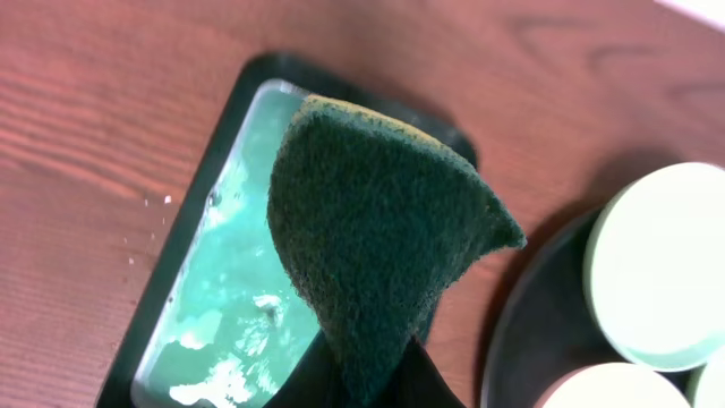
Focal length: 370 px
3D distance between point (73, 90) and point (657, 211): 0.489 m
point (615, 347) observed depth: 0.319 m
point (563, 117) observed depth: 0.354 m
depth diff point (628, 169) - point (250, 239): 0.090 m
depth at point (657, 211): 0.330 m
